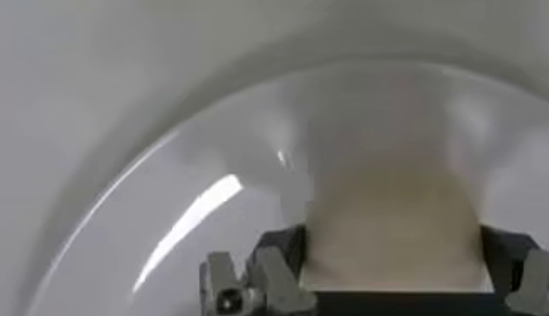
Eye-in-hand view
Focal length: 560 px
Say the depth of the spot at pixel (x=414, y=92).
Estimated at 9.5 inches.
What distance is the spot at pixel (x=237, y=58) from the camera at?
About 10.2 inches from the camera.
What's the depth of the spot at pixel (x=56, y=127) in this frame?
Close to 10.4 inches.
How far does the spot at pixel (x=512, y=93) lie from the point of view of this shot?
It's about 9.3 inches away.
